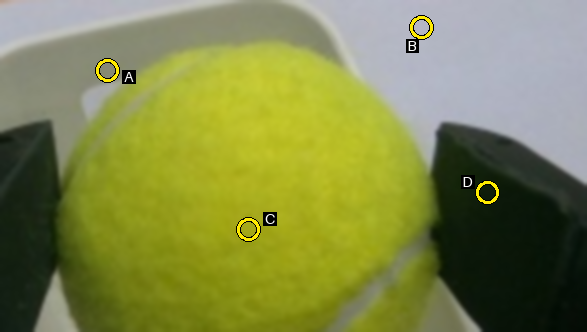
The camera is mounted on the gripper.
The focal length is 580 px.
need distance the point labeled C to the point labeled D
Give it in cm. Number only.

3.9

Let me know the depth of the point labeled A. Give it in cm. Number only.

16.2

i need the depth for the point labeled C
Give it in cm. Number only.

8.6

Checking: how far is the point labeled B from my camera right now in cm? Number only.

29.1

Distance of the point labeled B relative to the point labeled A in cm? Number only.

17.5

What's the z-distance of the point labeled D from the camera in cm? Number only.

9.7

